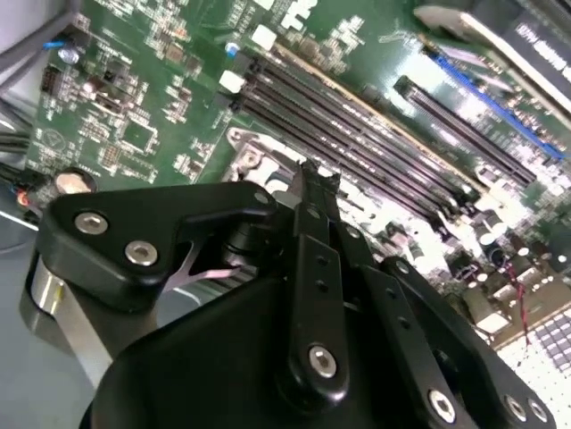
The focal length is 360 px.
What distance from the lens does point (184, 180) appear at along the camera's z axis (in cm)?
20.7

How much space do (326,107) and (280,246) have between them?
93 mm

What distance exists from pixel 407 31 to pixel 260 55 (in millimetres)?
67

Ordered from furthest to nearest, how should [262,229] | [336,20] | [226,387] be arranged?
[336,20] → [262,229] → [226,387]

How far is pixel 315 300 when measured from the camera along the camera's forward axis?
76mm

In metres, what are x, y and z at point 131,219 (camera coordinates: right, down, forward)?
(-0.034, 0.001, 0.079)

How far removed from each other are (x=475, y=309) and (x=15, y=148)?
30.7 cm

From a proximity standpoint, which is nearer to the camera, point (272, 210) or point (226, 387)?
point (226, 387)

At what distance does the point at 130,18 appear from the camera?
0.160 metres

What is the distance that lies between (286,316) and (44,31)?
150mm

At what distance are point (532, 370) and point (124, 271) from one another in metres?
0.241

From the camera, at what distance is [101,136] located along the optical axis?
0.192 meters

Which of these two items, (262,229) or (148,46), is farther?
(148,46)

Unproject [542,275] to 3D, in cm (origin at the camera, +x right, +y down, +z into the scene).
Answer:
(16.1, 3.9, 21.8)

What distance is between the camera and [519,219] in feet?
0.701

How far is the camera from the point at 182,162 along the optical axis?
200 mm

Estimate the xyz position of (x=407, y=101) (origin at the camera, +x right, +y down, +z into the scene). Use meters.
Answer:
(0.060, -0.054, 0.171)

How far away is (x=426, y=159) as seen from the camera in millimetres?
192

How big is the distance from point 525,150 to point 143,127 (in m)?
0.206

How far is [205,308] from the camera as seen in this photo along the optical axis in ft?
0.239

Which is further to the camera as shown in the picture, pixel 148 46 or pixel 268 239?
pixel 148 46

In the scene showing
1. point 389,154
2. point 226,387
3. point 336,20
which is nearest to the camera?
point 226,387

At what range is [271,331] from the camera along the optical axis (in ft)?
0.242
